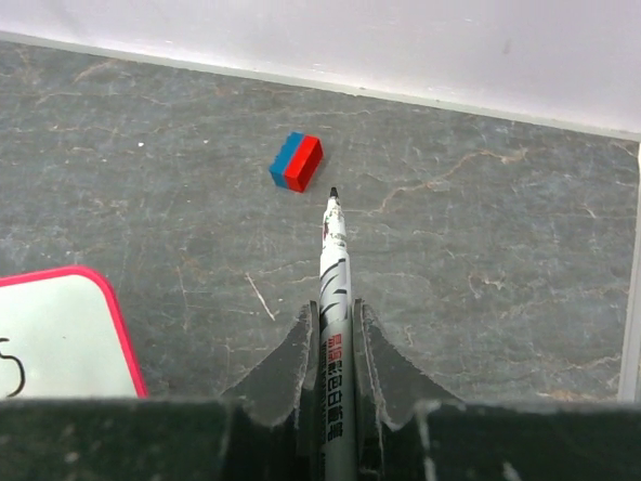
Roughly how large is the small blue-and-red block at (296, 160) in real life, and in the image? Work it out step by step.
Actual size ≈ 7.1 cm
Edges: (282, 187), (310, 137)
Size in pixels = sqrt((310 - 282)^2 + (187 - 137)^2) = 57 px
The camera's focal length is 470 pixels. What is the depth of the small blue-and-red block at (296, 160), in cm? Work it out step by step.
Distance from the camera = focal length * actual size / size in pixels = 470 * 7.1 / 57 = 58.5 cm
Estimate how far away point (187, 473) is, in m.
0.032
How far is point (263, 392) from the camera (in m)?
0.079
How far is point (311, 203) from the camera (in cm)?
57.5
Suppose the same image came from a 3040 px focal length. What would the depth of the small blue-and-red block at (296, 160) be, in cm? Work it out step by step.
Distance from the camera = focal length * actual size / size in pixels = 3040 * 7.1 / 57 = 378.7 cm
